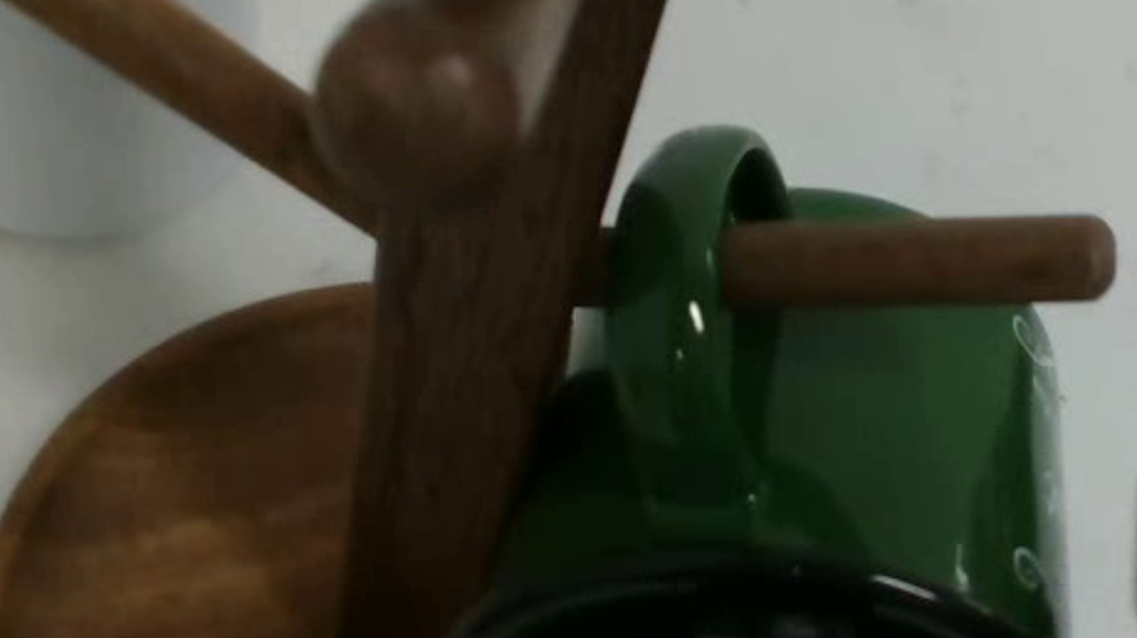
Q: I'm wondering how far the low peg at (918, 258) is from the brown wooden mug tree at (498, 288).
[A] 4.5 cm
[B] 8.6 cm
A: [A] 4.5 cm
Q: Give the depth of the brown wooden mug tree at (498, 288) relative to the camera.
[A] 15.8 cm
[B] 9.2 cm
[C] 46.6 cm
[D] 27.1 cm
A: [A] 15.8 cm
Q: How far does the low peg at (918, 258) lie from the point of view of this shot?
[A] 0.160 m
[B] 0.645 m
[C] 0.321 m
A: [A] 0.160 m
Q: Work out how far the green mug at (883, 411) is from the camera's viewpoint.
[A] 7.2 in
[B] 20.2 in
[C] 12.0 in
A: [A] 7.2 in
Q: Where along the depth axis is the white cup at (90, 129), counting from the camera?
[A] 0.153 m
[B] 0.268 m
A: [B] 0.268 m
